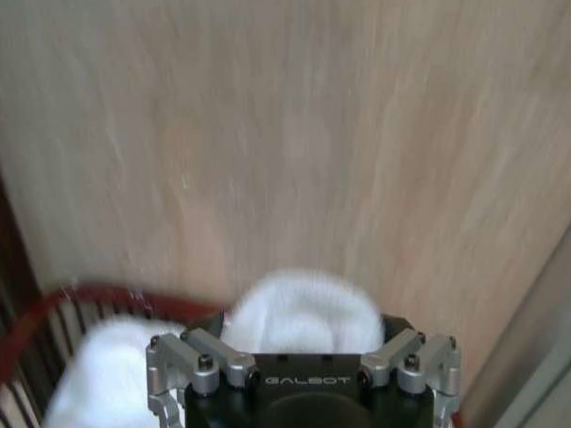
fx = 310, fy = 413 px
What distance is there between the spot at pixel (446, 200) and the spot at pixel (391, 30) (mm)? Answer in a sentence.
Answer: The real-world distance between the spot at pixel (446, 200) and the spot at pixel (391, 30) is approximately 119 millimeters.
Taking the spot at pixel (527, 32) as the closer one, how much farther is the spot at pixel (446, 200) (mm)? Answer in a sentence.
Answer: Measured from the camera, the spot at pixel (446, 200) sits behind the spot at pixel (527, 32) by 55 millimeters.
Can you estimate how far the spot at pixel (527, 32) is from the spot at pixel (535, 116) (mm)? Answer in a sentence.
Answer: The vector from the spot at pixel (535, 116) to the spot at pixel (527, 32) has a length of 49 millimeters.
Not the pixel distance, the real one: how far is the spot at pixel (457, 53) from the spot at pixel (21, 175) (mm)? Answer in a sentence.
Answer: distance from the spot at pixel (457, 53) to the spot at pixel (21, 175) is roughly 364 millimeters
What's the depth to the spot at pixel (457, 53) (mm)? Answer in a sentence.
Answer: Judging by eye, the spot at pixel (457, 53) is 214 millimeters from the camera.
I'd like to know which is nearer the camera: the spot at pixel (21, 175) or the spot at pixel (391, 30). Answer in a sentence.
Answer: Of the spot at pixel (21, 175) and the spot at pixel (391, 30), nearest the camera position is the spot at pixel (391, 30).
